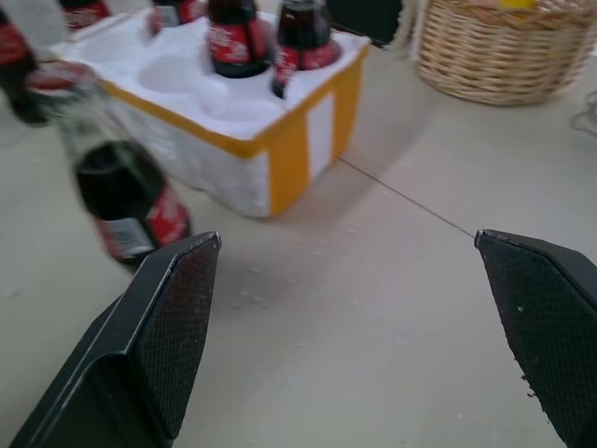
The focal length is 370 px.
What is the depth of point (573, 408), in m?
0.065
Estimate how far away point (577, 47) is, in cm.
38.4
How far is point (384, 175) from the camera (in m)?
0.366
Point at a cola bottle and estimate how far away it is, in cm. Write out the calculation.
Position in the image: (237, 39)
Edges: (208, 39), (266, 39)
Apparent size = 266 - 208 = 58 px
Physical size: about 4.7 cm
Distance from the camera = focal length * physical size / apparent size = 370 * 4.7 / 58 = 30.0 cm
